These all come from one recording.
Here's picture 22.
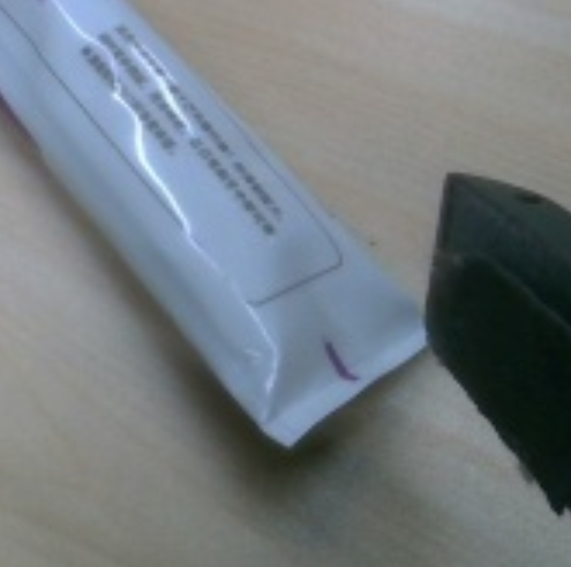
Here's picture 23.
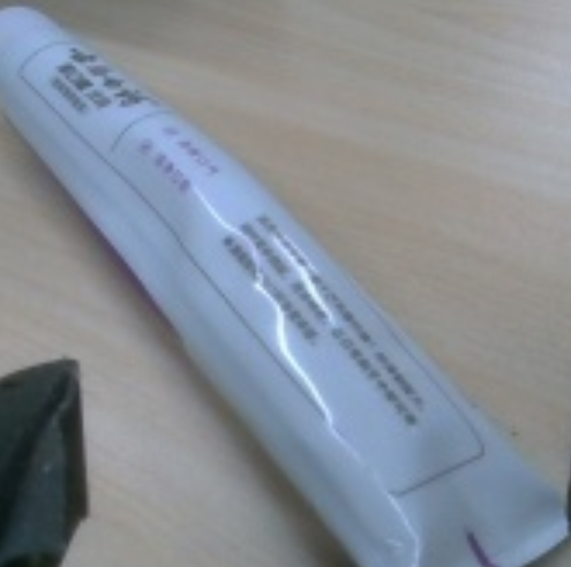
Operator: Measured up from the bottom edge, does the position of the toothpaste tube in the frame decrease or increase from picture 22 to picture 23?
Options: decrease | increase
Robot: decrease
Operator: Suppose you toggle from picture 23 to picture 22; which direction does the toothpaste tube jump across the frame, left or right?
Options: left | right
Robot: left
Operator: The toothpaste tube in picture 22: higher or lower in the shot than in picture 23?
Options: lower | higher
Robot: higher
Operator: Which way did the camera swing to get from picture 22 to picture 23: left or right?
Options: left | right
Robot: left
